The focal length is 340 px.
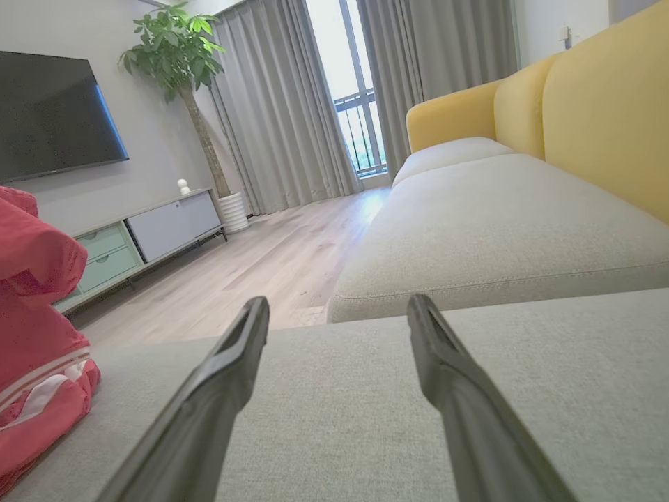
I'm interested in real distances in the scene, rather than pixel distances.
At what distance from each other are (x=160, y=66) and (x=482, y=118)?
8.329ft

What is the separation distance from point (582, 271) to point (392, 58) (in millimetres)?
3307

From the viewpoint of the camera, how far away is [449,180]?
3.607 feet

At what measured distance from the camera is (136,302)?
2.06m

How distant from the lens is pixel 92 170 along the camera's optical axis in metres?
2.42

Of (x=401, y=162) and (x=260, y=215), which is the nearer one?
(x=401, y=162)

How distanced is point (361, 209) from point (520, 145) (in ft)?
4.63

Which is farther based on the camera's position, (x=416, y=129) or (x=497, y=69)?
(x=497, y=69)

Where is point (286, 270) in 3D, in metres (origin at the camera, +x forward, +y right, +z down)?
(1.869, -0.263, 0.110)

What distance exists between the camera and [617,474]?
168 mm

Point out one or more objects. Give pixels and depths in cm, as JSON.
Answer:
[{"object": "yellow backrest", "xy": [654, 125], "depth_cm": 58.1}]

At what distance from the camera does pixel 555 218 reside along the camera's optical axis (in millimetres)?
581

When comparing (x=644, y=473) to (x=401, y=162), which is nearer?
(x=644, y=473)

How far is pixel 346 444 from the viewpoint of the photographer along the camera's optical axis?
0.753 feet

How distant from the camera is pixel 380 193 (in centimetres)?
329.3

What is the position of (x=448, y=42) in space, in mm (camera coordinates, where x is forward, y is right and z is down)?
(3070, 981, -1789)

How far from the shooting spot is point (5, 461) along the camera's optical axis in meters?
0.27

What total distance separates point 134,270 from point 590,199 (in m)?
2.37
